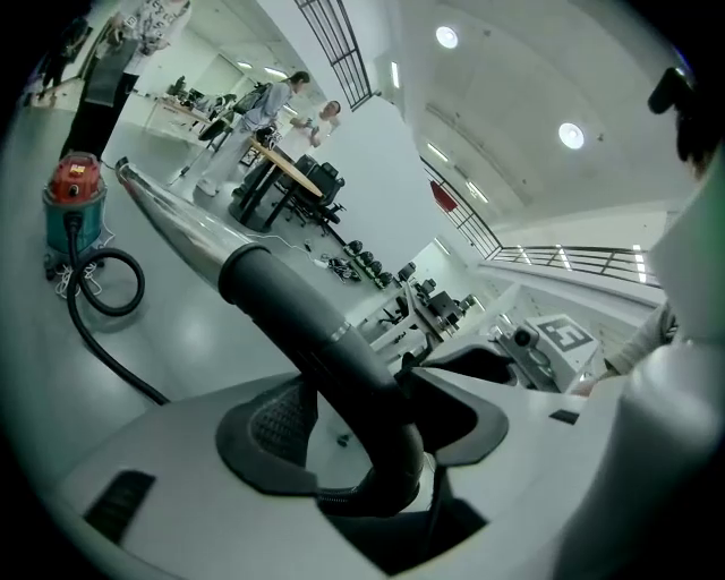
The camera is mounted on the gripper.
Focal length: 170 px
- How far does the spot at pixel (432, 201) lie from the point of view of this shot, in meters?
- 3.82 m
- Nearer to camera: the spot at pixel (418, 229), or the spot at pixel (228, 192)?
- the spot at pixel (228, 192)
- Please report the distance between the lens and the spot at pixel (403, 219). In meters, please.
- 3.97 m
